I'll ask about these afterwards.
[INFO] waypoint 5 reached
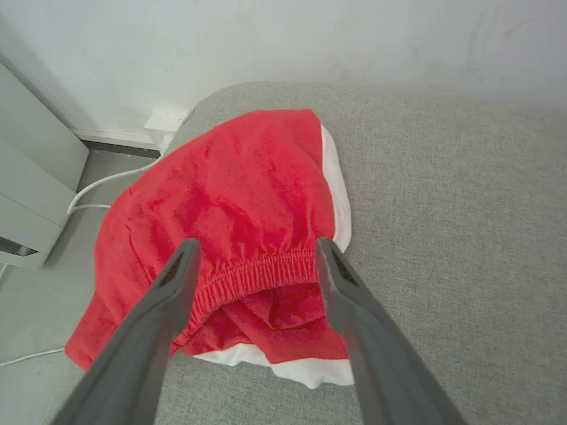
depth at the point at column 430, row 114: 10.9 inches
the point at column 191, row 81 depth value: 20.2 inches
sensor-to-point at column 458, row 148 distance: 9.8 inches
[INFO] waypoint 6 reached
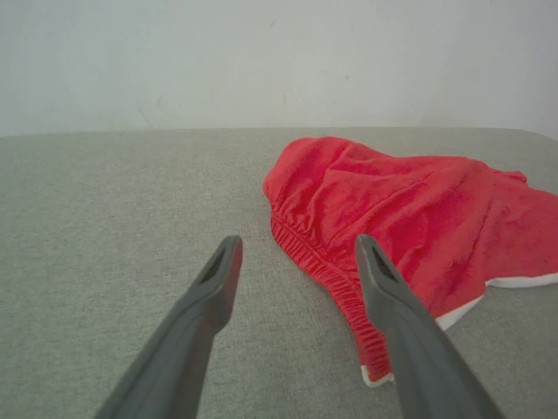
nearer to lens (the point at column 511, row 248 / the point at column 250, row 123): the point at column 511, row 248
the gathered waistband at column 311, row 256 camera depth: 8.3 inches
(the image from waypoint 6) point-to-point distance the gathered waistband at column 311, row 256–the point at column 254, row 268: 1.7 inches
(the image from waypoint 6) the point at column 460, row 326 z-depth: 7.2 inches
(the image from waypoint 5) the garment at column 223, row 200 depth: 7.6 inches
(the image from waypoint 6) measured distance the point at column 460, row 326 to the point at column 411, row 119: 23.2 inches
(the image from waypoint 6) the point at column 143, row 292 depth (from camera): 7.8 inches
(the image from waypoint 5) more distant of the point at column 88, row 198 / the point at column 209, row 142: the point at column 88, row 198
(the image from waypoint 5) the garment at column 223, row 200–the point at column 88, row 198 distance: 30.3 inches
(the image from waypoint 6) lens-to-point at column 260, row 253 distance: 8.9 inches
